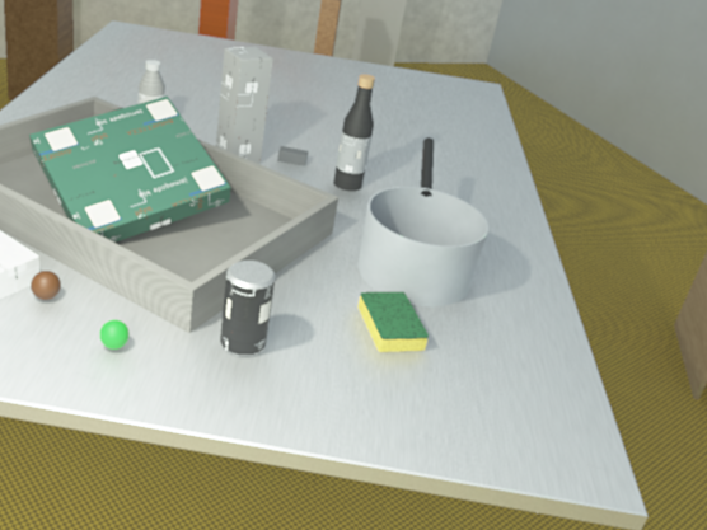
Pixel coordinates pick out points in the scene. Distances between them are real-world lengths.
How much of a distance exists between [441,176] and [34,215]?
874mm

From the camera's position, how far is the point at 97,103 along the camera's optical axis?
1606 millimetres

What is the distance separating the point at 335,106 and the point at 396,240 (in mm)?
840

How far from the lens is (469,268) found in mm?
1301

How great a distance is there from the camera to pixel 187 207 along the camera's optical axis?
52.02 inches

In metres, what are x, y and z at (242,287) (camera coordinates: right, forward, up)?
(-0.147, 1.054, -0.030)

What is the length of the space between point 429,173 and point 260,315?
0.502 metres

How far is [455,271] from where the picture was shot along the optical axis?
50.33 inches

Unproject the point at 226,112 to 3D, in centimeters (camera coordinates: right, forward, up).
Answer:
(-25.3, 157.5, 30.5)

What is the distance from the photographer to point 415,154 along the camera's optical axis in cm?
182.1

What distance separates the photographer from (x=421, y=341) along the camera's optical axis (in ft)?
3.899

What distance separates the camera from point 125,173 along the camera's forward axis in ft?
4.343

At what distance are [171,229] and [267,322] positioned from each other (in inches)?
13.83

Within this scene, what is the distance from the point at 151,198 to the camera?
4.264 feet

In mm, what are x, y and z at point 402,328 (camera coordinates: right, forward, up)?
(72, 1190, -93)

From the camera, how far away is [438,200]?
55.56 inches
